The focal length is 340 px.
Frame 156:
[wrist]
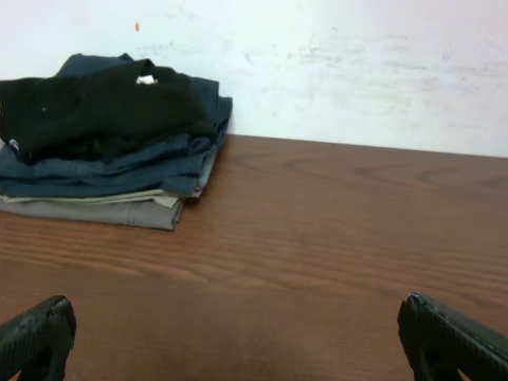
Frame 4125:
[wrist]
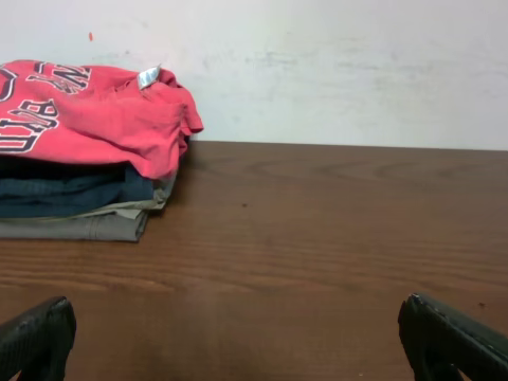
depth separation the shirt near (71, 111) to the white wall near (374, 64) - 202 mm
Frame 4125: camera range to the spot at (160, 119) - 350 mm
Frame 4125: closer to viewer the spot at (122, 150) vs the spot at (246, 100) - The spot at (122, 150)
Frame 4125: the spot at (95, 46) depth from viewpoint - 519 mm
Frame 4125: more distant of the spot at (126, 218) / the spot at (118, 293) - The spot at (126, 218)
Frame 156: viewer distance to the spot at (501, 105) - 574 mm
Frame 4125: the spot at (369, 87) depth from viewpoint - 571 mm
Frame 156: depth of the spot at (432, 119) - 587 mm
